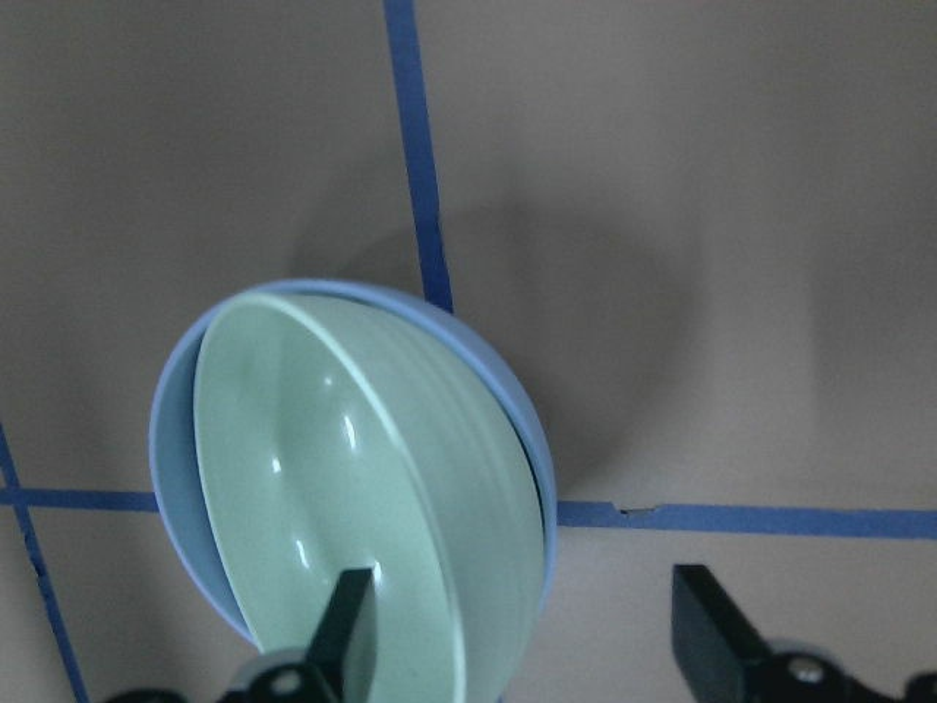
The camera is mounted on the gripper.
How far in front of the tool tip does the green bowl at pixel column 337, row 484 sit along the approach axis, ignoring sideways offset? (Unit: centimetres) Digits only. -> 8.5
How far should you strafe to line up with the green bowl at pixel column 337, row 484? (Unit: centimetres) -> 6.1 left
